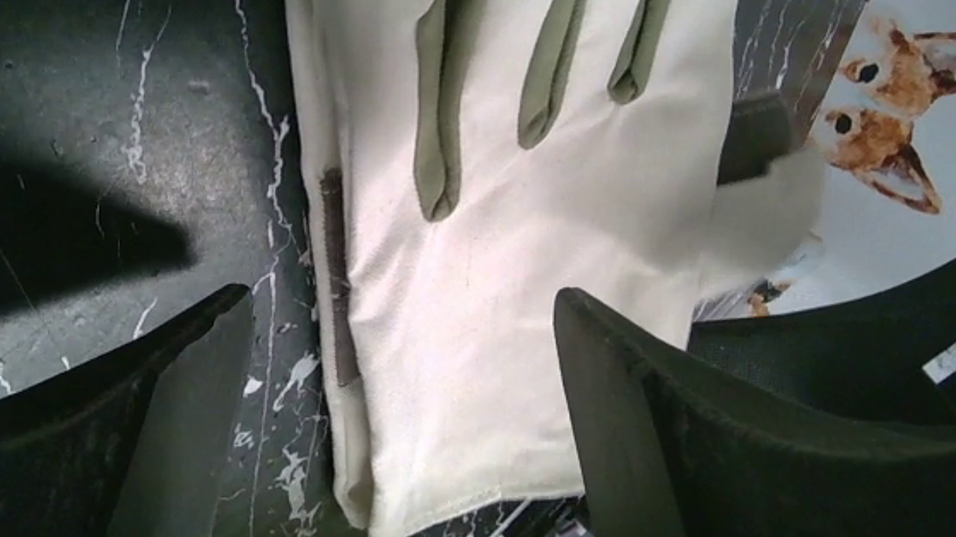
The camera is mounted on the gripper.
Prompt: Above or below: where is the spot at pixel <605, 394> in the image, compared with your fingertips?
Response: below

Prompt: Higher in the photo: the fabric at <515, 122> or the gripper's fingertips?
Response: the fabric at <515, 122>

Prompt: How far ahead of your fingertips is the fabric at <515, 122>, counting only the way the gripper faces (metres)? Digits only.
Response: 0.050

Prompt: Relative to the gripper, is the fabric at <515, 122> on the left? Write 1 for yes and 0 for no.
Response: 0

